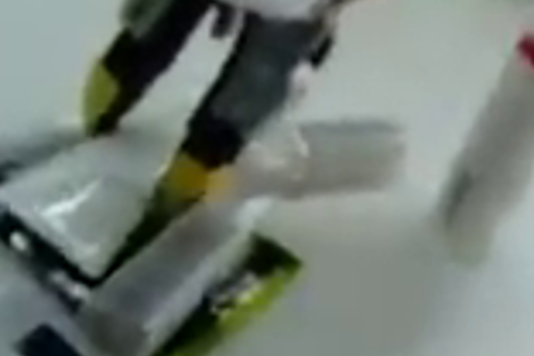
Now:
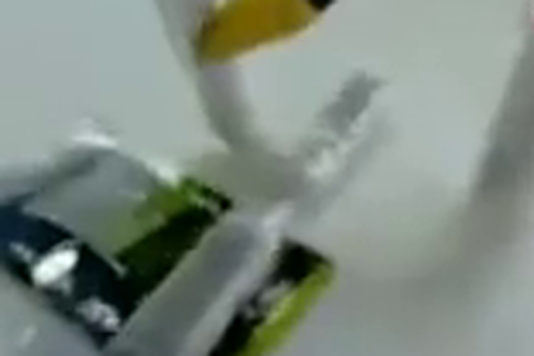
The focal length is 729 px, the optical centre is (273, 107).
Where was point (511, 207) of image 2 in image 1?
[474, 227]
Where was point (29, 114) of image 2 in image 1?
[15, 91]
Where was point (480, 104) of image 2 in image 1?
[448, 133]
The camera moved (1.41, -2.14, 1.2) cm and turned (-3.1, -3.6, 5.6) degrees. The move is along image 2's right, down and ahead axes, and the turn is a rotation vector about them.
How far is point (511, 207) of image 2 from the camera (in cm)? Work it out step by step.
In image 1: (474, 227)
Lens distortion: too large to triangulate
Estimated depth ≈ 39.6 cm
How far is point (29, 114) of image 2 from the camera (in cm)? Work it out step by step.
In image 1: (15, 91)
Lens distortion: too large to triangulate
Estimated depth ≈ 39.6 cm
